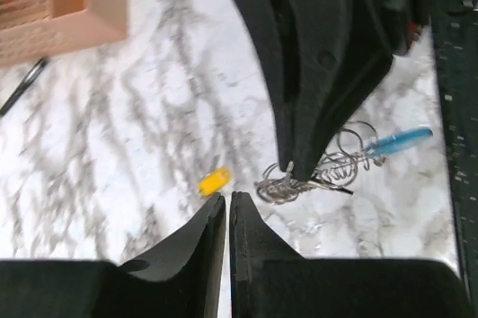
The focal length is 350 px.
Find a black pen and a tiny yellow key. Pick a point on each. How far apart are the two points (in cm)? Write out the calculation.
Black pen: pixel (33, 74), depth: about 57.6 cm
Tiny yellow key: pixel (211, 182), depth: about 46.7 cm
Gap in the image plane: about 34.9 cm
Depth gap = 57.6 - 46.7 = 10.9 cm
Distance = sqrt(gap in the image plane^2 + depth gap^2) = sqrt(34.9^2 + 10.9^2) = 36.6 cm
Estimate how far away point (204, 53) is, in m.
0.50
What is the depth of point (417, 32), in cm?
16.9
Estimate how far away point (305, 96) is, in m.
0.15
